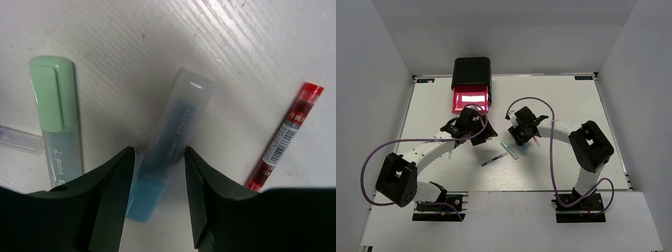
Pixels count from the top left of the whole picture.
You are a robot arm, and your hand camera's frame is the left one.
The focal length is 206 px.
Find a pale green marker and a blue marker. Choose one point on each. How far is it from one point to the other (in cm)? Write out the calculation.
Pale green marker: at (55, 121), depth ≈ 12.9 cm
Blue marker: at (170, 142), depth ≈ 14.4 cm
Offset across the image ≈ 7.4 cm
Depth offset = 14.4 - 12.9 = 1.5 cm
Straight-line distance = sqrt(offset across the image^2 + depth offset^2) = sqrt(7.4^2 + 1.5^2) = 7.6 cm
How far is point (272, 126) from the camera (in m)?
0.14
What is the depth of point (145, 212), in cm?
17.0
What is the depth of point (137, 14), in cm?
11.7
